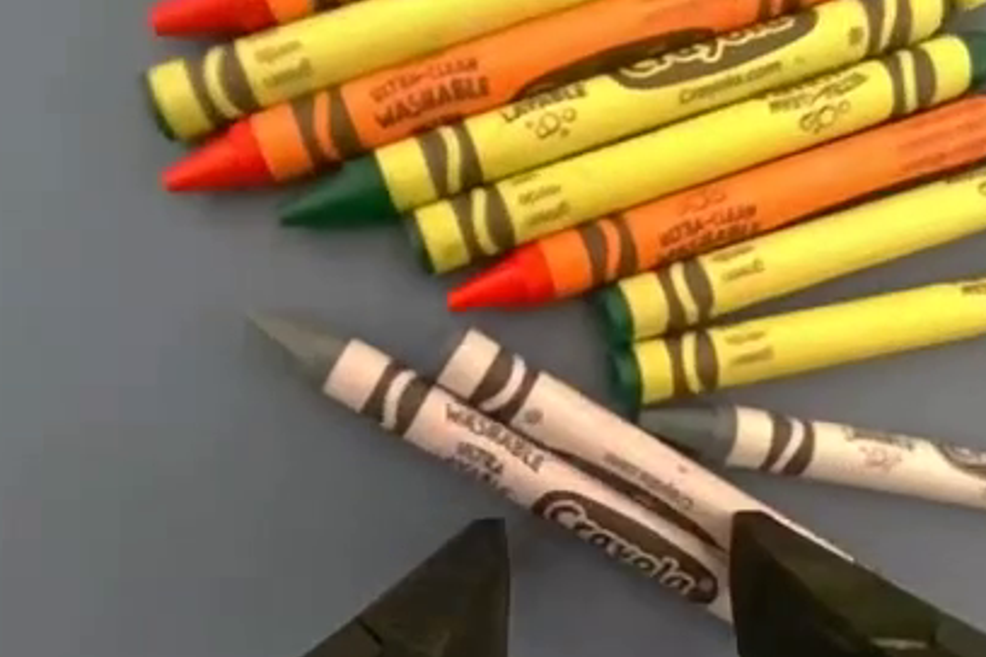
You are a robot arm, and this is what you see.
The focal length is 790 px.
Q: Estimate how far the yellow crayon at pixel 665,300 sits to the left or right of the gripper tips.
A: Right by 0.6cm
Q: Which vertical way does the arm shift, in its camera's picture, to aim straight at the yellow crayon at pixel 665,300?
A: Up
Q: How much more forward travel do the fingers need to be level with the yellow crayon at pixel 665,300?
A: Around 0.8cm
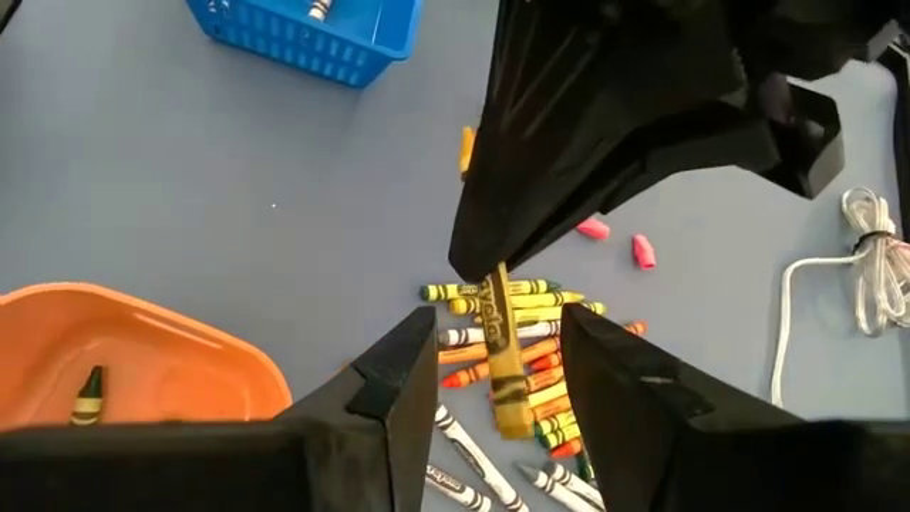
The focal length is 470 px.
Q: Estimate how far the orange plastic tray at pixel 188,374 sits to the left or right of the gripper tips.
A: Left by 13.0cm
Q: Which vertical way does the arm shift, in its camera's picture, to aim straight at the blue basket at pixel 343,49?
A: Up
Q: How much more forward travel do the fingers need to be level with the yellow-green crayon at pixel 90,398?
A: Around 5.8cm
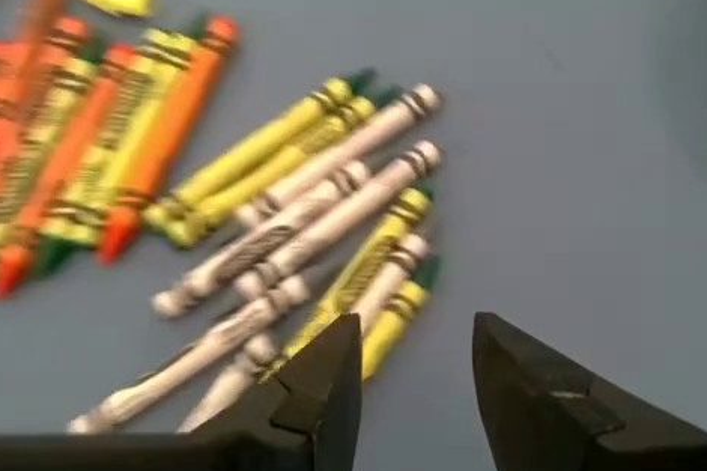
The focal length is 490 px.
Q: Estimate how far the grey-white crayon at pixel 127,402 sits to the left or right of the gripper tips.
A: Left by 8.4cm
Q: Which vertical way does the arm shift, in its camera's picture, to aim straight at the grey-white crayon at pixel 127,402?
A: Down
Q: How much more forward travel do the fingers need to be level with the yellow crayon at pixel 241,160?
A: Around 6.5cm
